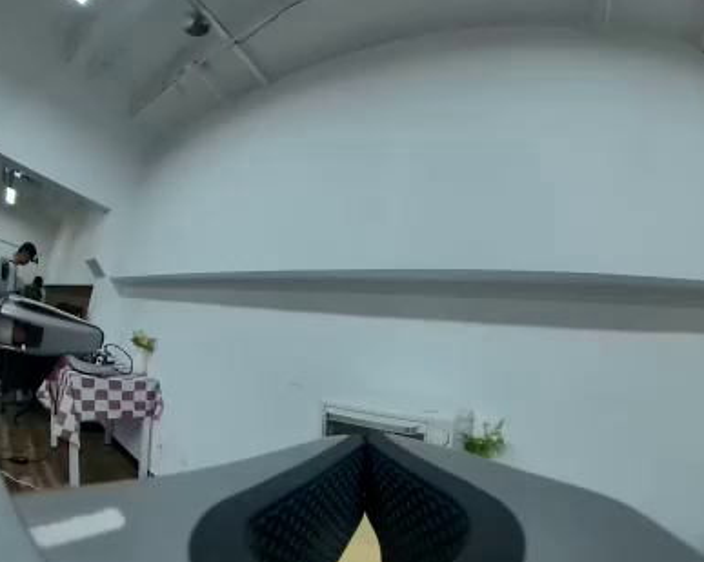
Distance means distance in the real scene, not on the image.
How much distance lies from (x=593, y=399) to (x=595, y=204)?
70.1 centimetres

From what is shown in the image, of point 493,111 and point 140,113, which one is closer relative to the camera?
point 493,111

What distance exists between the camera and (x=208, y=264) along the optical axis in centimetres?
153.8

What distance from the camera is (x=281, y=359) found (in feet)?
4.318

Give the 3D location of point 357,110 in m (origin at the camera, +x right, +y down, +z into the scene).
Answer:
(0.023, -0.946, 1.410)

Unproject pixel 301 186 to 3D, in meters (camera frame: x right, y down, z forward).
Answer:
(-0.263, -0.489, 1.389)

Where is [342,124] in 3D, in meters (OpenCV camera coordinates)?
(-0.055, -0.854, 1.413)

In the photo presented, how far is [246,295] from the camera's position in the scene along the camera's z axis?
1547 mm

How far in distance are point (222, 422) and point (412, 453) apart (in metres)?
1.650

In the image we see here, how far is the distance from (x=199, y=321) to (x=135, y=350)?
84.0cm

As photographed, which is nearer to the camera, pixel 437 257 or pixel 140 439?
pixel 437 257

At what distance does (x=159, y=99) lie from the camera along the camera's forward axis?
86.05 inches

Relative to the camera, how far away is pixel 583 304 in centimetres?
83.7

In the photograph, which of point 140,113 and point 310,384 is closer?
point 310,384

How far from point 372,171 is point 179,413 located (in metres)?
1.866

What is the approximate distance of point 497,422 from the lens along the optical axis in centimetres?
84.4

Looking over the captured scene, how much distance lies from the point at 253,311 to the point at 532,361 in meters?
1.363

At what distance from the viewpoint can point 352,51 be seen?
5.449 ft

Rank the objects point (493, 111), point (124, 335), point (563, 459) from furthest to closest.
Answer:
point (124, 335)
point (493, 111)
point (563, 459)

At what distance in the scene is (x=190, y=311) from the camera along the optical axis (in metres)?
1.750

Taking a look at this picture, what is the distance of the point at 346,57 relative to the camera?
5.446 feet

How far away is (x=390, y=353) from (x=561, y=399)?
0.681 metres

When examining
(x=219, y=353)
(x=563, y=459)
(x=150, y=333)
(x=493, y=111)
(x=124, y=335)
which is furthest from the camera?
(x=124, y=335)
